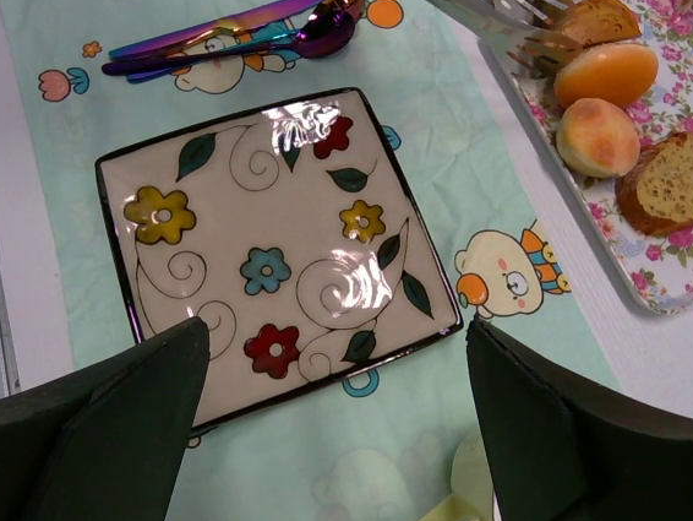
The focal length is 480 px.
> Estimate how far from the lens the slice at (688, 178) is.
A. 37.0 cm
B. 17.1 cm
A. 37.0 cm
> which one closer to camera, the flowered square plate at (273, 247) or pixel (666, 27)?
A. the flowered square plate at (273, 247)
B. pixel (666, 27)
A. the flowered square plate at (273, 247)
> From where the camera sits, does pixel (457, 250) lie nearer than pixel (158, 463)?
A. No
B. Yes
A. No
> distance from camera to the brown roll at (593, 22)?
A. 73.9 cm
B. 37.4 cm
B. 37.4 cm
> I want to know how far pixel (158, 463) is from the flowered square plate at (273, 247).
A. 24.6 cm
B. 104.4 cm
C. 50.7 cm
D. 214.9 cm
A. 24.6 cm
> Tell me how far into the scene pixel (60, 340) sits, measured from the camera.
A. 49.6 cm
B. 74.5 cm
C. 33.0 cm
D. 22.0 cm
C. 33.0 cm
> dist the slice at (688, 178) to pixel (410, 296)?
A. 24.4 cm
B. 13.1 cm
A. 24.4 cm
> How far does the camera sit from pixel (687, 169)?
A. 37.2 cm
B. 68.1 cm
A. 37.2 cm
